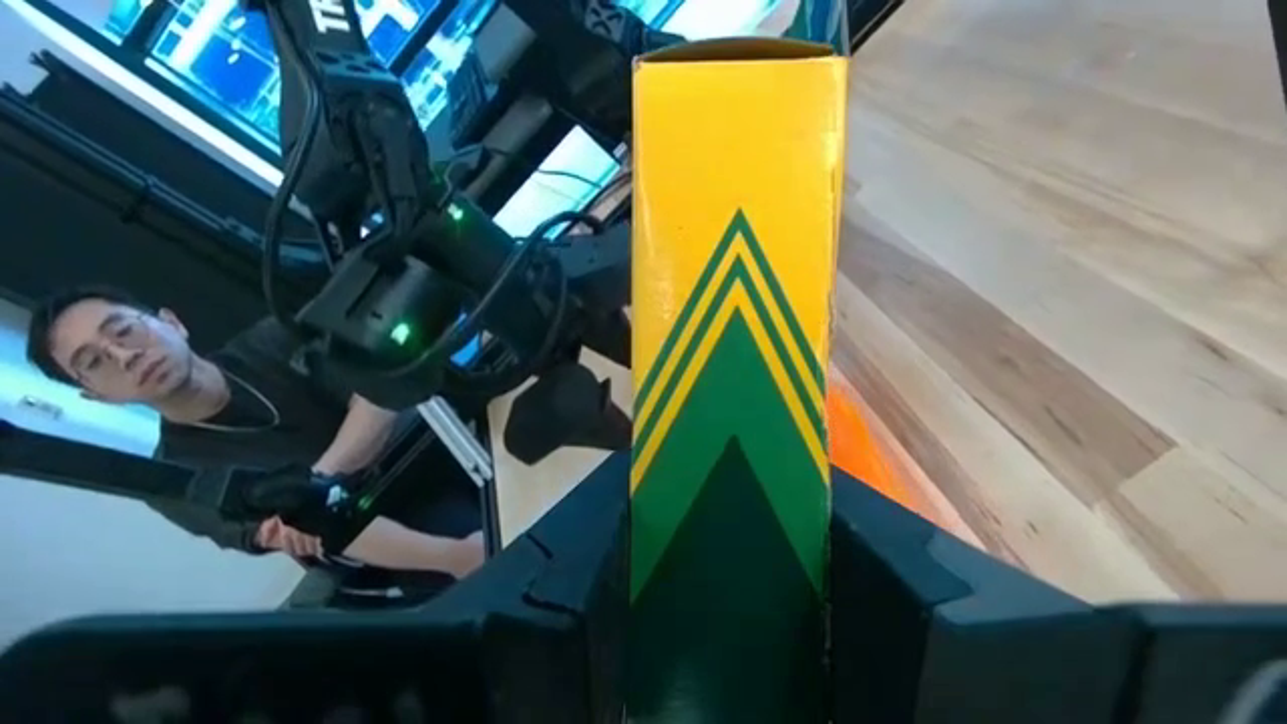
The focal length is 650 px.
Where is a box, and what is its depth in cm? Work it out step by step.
Position in the image: (739, 99)
Endpoints: (634, 379), (823, 381)
Span in pixels = √((823 − 634)² + (381 − 379)²) = 189 px
Real span ≈ 2.2 cm
Distance from the camera = focal length × real span / span in pixels = 650 × 2.2 / 189 = 7.6 cm
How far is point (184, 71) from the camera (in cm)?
264.6
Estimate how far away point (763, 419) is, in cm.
7.6
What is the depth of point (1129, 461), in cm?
28.3
